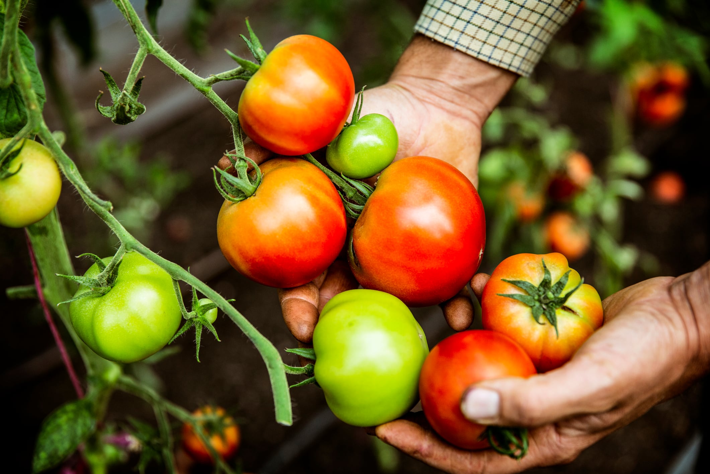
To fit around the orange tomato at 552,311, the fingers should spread 60 millimetres.
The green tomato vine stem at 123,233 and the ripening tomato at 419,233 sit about 146 millimetres from each other.
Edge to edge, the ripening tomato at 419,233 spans 77 millimetres.
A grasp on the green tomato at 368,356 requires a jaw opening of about 67 millimetres.
